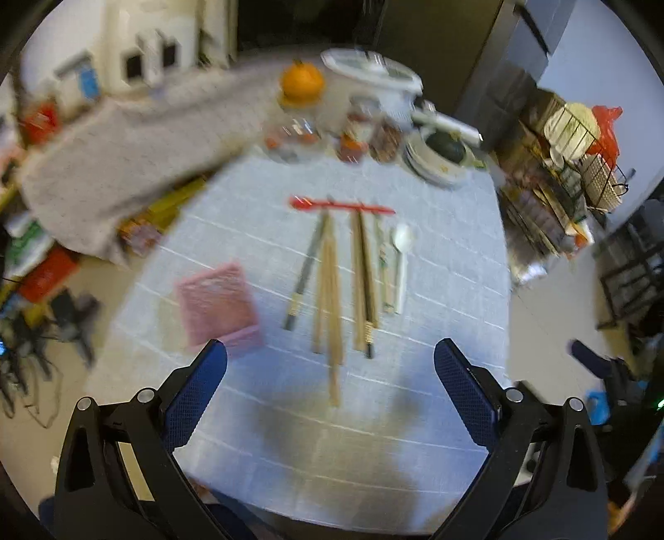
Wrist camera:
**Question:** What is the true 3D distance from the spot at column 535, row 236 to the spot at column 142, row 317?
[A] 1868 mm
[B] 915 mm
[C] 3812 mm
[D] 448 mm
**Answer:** [B] 915 mm

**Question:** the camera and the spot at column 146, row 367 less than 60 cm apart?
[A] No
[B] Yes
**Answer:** [B] Yes

